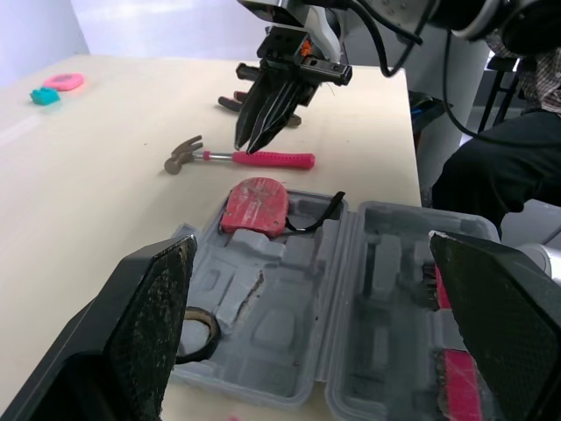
which farther the dark-handled pliers @ (229, 103) vs the point at (102, 297): The dark-handled pliers @ (229, 103).
which farther the point at (527, 100) vs the point at (269, 257): The point at (527, 100).
which farther the point at (511, 355) vs the point at (259, 388): The point at (259, 388).
which farther the point at (140, 177) vs the point at (269, 274): The point at (140, 177).
d(the point at (511, 355), the dark-handled pliers @ (229, 103)): 51.2 cm.
distance the point at (269, 257) to the point at (259, 388): 10.7 cm.
estimated 3D distance, the point at (102, 297) to the point at (140, 177): 36.7 cm.
